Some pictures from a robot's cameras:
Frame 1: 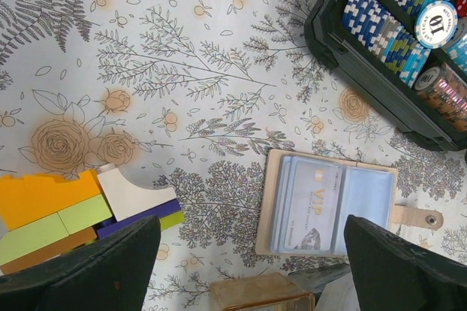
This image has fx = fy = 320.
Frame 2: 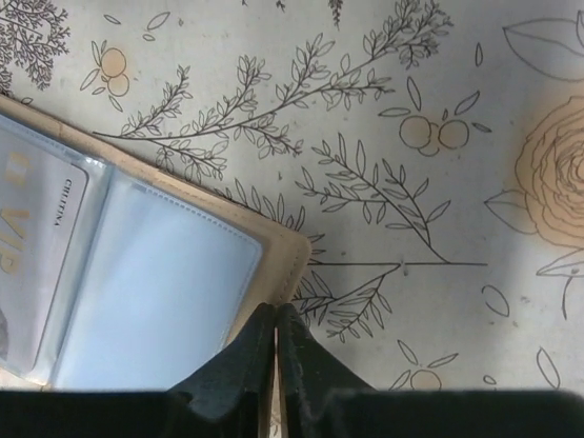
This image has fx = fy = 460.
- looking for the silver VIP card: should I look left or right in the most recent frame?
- left
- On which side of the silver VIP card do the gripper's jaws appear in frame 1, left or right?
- left
